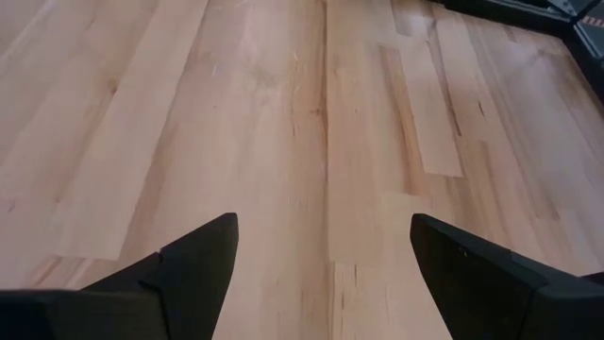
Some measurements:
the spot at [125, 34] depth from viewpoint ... 29 centimetres.
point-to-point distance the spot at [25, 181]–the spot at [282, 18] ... 29 centimetres.
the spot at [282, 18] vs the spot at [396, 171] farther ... The spot at [282, 18].
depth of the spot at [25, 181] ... 20 centimetres.
